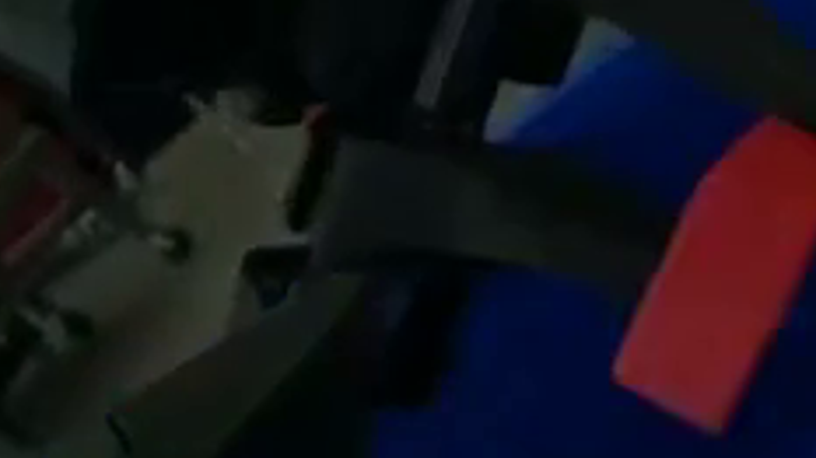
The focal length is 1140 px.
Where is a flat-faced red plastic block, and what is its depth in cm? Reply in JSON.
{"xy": [768, 194], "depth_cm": 17.1}
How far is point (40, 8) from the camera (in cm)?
18.5
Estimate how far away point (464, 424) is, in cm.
47.3
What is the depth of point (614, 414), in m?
0.480
